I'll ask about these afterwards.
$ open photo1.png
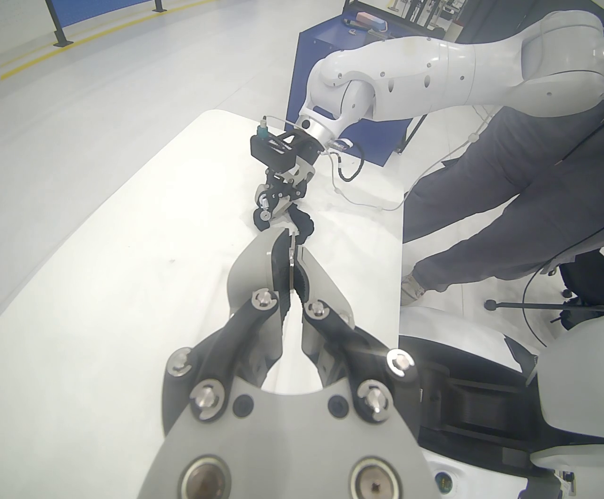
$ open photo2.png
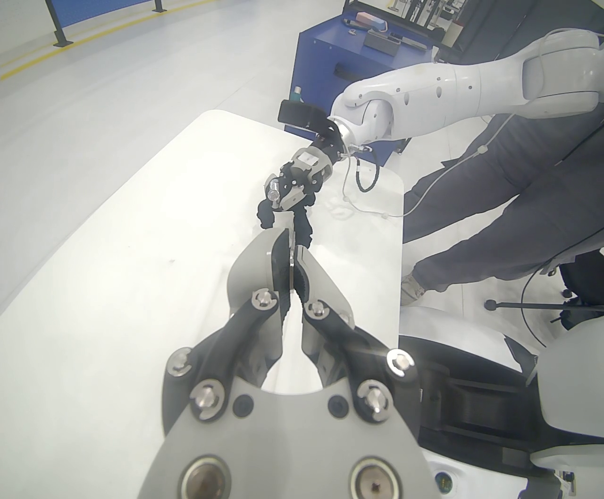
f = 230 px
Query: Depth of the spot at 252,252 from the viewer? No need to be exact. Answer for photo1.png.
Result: 12 centimetres
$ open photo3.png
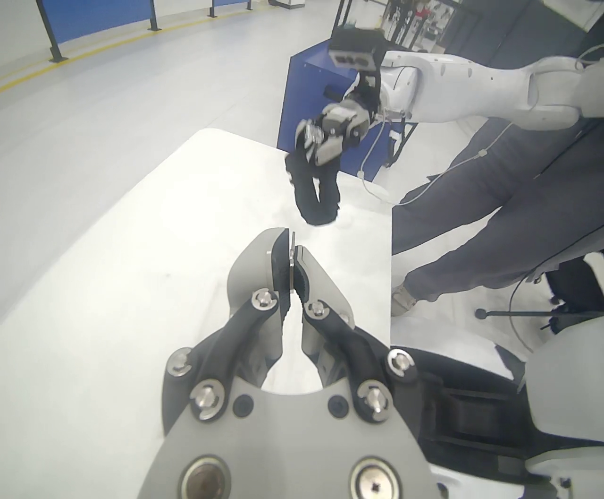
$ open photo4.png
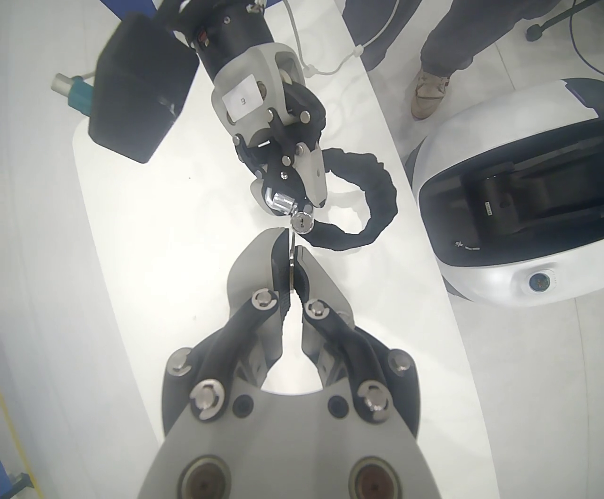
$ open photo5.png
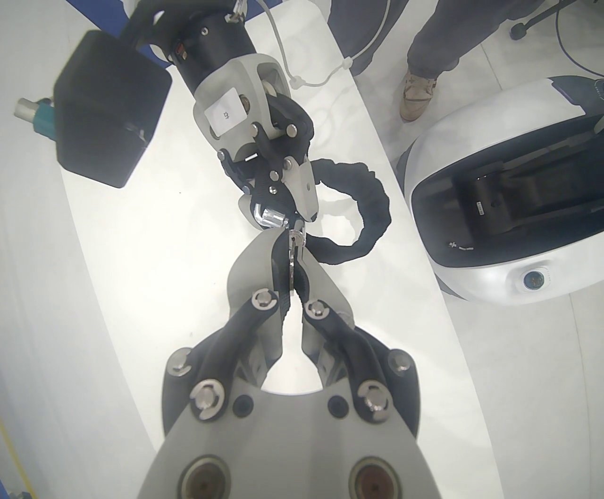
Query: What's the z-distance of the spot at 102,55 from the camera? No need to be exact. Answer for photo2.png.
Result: 194 centimetres
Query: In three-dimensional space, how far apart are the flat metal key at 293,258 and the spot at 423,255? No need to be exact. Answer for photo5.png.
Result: 28 centimetres
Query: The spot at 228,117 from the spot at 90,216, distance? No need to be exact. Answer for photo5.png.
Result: 46 centimetres
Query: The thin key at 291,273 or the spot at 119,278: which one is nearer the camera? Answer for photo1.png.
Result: the thin key at 291,273
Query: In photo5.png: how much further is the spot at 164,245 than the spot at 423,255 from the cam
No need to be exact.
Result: 8 centimetres
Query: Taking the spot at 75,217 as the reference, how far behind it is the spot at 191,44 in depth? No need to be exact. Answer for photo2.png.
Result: 118 centimetres
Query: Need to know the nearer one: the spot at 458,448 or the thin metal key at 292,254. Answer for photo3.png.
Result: the thin metal key at 292,254
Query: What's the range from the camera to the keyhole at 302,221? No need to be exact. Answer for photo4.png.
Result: 18 centimetres
